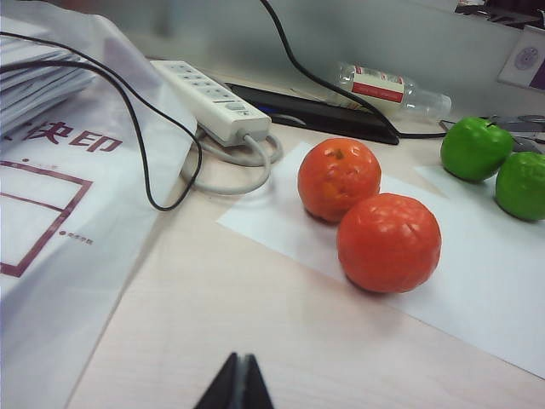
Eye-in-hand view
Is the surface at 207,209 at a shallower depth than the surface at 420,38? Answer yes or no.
Yes
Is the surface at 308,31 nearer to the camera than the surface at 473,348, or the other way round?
surface at 473,348
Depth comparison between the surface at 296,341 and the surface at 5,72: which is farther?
surface at 5,72
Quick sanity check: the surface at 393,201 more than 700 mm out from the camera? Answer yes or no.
No
